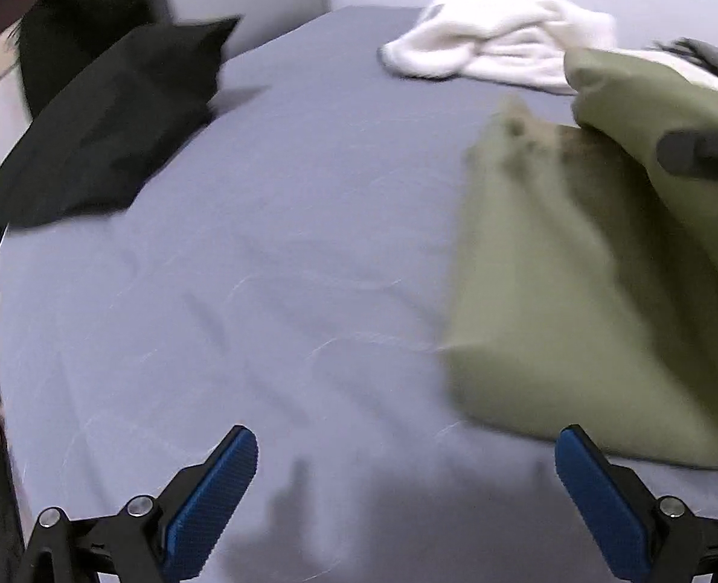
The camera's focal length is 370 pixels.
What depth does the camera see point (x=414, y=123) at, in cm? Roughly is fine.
35 centimetres.

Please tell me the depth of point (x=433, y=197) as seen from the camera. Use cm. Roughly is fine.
27 centimetres.

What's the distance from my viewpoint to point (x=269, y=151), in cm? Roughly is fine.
35 centimetres.

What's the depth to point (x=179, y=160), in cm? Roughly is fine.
38 centimetres.

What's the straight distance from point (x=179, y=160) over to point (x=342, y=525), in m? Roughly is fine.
0.40 metres.

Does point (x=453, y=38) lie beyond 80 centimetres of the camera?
No.

